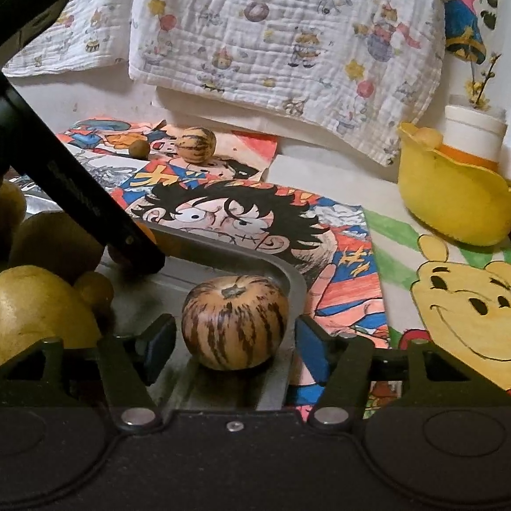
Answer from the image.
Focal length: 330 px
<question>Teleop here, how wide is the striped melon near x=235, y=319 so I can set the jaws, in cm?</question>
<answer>4.3 cm or so.</answer>
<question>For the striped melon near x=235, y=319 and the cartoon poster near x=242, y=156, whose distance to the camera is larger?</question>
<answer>Looks like the cartoon poster.</answer>
